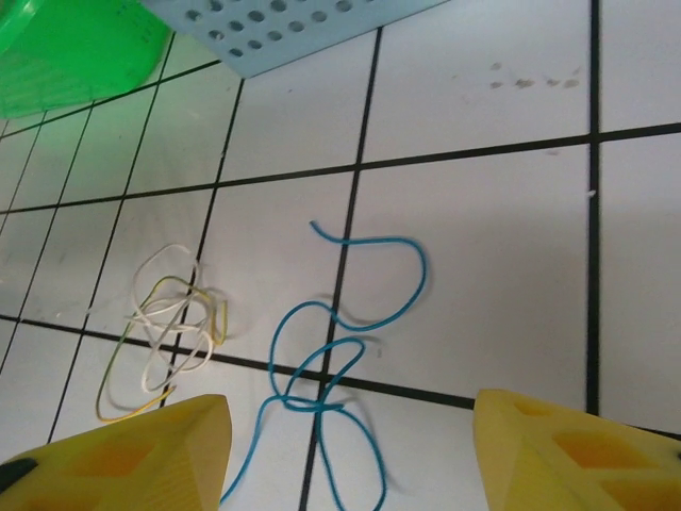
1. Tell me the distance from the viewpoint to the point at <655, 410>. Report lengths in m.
0.122
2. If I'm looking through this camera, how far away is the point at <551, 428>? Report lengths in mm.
71
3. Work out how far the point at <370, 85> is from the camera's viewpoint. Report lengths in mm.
217
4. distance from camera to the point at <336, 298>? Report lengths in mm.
190
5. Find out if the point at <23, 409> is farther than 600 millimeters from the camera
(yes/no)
No.
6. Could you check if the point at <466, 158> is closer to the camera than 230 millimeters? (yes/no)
Yes.
